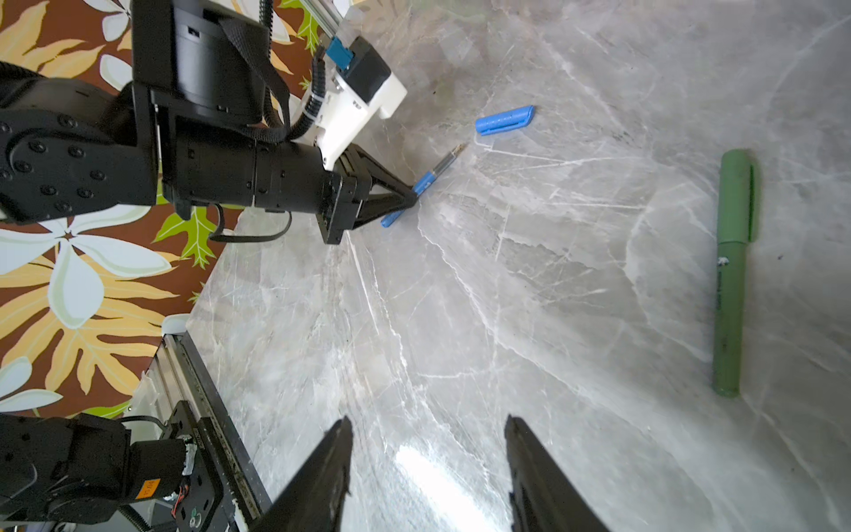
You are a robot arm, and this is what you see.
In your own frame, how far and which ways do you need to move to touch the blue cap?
0.077 m to the right, then 0.074 m up, then 0.262 m forward.
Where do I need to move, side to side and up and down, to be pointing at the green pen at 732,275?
0.174 m to the right, then 0.007 m up.
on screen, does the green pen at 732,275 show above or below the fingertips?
Above.
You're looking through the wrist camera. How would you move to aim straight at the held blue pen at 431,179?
0.005 m to the right, then 0.020 m up.
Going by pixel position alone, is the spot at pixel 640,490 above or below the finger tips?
Below.
